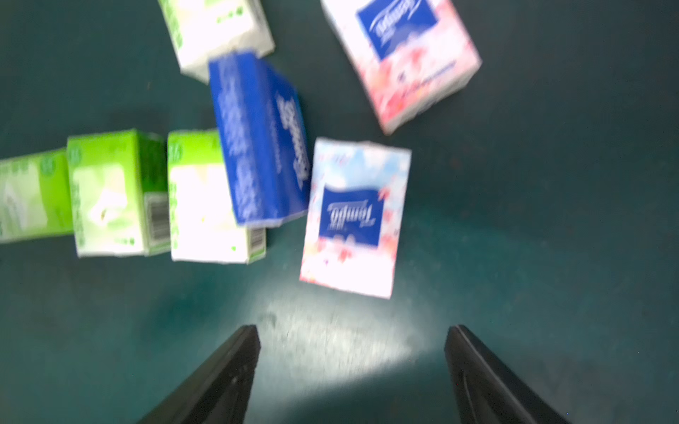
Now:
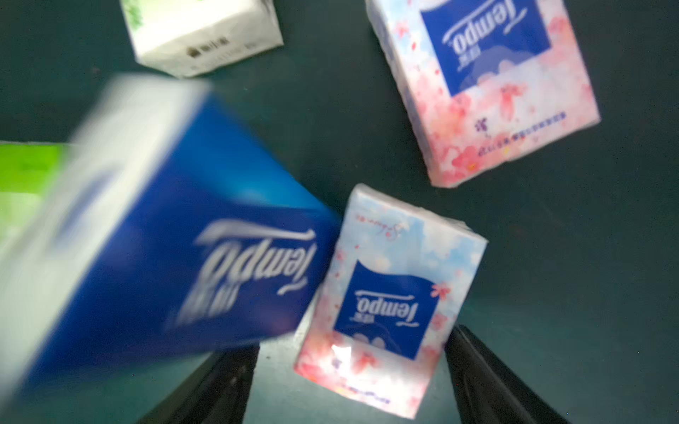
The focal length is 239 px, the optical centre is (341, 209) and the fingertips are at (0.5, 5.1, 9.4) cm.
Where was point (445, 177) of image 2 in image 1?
[383, 117]
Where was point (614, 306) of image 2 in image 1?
[536, 210]
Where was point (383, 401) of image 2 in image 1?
[363, 286]
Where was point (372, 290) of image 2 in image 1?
[338, 201]
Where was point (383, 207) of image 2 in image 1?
[335, 144]
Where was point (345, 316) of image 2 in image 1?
[324, 226]
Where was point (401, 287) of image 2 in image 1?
[358, 196]
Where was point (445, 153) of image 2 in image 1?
[381, 100]
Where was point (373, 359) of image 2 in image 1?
[350, 252]
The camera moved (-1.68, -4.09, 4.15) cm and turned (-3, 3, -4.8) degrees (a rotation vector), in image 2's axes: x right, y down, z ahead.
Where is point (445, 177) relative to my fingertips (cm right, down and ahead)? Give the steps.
In image 1: (383, 117)
Lens distortion: small, but non-square pixels can throw off triangulation
Estimated depth ~ 8.4 cm
Right of the camera = (x - centre x) * depth / focal length = (445 - 341) * 8.4 / 239 = 3.7 cm
Down from the camera = (y - centre y) * depth / focal length = (177 - 209) * 8.4 / 239 = -1.1 cm
Offset = (right, down, depth) - fingertips = (3.7, -1.1, 8.4) - (0.5, 5.1, 9.4) = (3.2, -6.2, -1.0) cm
Between the fingers? no
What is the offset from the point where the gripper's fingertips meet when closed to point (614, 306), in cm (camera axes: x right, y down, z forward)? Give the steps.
In image 1: (536, 210)
Lens distortion: small
With the camera's turn undone = (536, 210) rotated by (3, -3, 4.8) degrees = (516, 213)
Shift in x = 516 - 614 = -98 px
Pixels from centre = 516 - 341 = 175 px
Depth = (focal length * move right - pixels from centre * move ahead) / shift = (239 * (-1.68) - 175 * 4.15) / (-98) = (-401.52 - 726.25) / (-98) = -1127.77 / (-98) = 11.5 cm
Right of the camera ~ 13.2 cm
Down from the camera ~ 4.4 cm
Offset = (right, down, depth) - fingertips = (13.2, 4.4, 11.5) - (0.5, 5.1, 9.4) = (12.7, -0.7, 2.1) cm
Between the fingers? no
